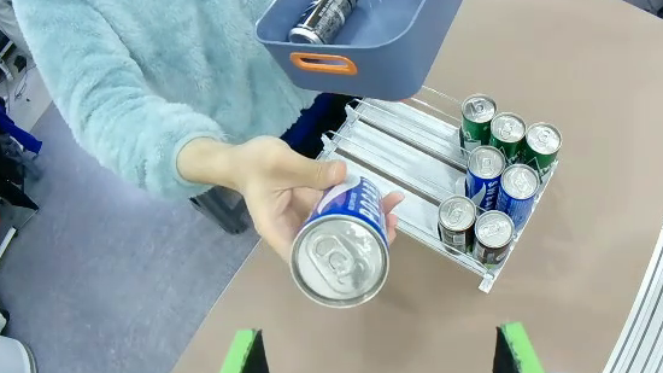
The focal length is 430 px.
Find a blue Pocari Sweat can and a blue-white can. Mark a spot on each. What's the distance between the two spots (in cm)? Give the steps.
Blue Pocari Sweat can: pixel (485, 159), depth ~ 57.5 cm
Blue-white can: pixel (520, 182), depth ~ 55.3 cm
Gap across the image ~ 5.3 cm
Depth gap = 57.5 - 55.3 = 2.2 cm
Straight-line distance = sqrt(gap across the image**2 + depth gap**2) = sqrt(5.3**2 + 2.2**2) = 5.7 cm
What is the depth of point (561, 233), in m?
0.66
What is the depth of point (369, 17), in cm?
56.0
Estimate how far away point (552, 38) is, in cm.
81.9
